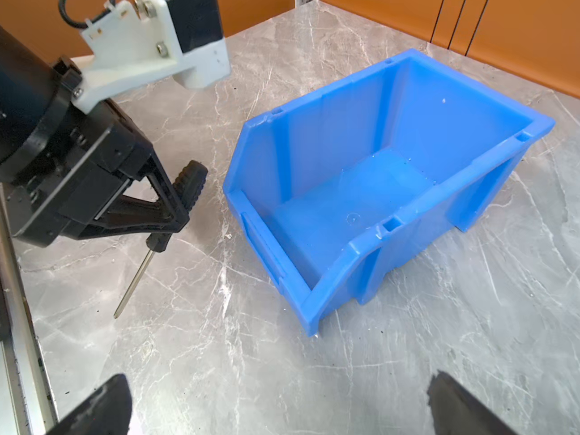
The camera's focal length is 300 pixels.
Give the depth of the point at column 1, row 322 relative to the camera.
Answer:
27.3 cm
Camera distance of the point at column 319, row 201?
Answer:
35.2 cm
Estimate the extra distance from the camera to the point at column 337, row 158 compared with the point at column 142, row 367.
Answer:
10.3 cm
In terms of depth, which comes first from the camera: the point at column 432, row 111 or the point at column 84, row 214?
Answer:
The point at column 84, row 214
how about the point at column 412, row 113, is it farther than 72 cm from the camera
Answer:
No
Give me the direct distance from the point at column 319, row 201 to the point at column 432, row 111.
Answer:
14.8 cm
